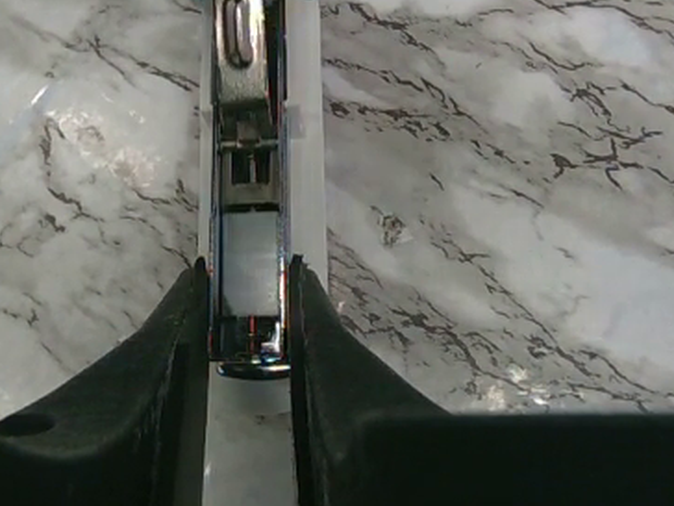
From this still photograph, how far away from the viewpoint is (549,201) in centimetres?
17.3

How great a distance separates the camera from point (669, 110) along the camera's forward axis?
17.6 cm

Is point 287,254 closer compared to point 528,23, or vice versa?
point 287,254

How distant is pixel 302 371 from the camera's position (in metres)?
0.098

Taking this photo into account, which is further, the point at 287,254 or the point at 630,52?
the point at 630,52

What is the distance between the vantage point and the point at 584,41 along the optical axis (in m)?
0.181

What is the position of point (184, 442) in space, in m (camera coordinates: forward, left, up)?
(0.099, 0.021, -0.025)

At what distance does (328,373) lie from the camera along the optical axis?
0.094 meters

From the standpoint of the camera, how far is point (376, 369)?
97 millimetres

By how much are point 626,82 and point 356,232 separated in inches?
2.95

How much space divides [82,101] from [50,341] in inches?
2.46

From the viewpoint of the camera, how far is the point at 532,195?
0.174 metres

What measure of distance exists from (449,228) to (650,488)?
0.141m

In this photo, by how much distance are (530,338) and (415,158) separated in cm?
4.9

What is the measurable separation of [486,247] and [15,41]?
13.6 cm

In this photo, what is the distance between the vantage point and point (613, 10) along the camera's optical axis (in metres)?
0.182

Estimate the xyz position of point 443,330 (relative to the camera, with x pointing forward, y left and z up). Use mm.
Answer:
(169, -24, -17)

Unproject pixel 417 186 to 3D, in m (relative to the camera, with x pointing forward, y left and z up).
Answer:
(0.175, -0.019, 0.016)

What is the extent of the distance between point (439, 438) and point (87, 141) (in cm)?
16.7

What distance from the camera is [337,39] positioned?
0.603 ft
